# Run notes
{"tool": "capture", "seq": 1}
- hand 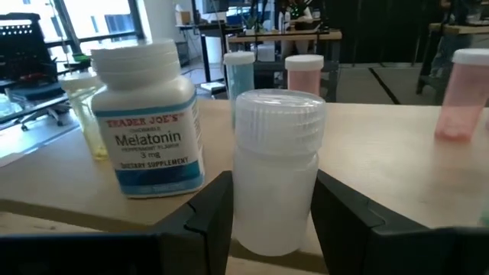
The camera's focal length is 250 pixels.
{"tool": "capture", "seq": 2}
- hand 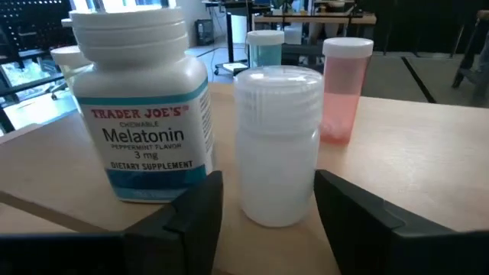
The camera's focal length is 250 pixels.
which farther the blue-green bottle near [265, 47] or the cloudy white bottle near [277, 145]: The blue-green bottle.
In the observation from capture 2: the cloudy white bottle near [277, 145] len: 64mm.
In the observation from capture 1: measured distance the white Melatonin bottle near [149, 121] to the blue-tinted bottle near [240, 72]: 109mm.
